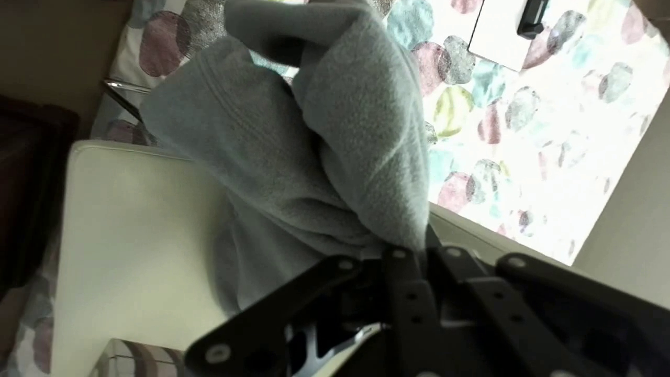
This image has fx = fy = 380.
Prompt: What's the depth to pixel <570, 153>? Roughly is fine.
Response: That's 118 cm.

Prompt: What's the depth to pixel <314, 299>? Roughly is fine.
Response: That's 10 cm.

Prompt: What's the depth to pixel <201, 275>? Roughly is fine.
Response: That's 46 cm.

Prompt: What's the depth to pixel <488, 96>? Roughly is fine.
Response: That's 102 cm.

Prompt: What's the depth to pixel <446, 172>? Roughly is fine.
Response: That's 105 cm.

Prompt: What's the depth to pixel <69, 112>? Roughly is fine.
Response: That's 110 cm.

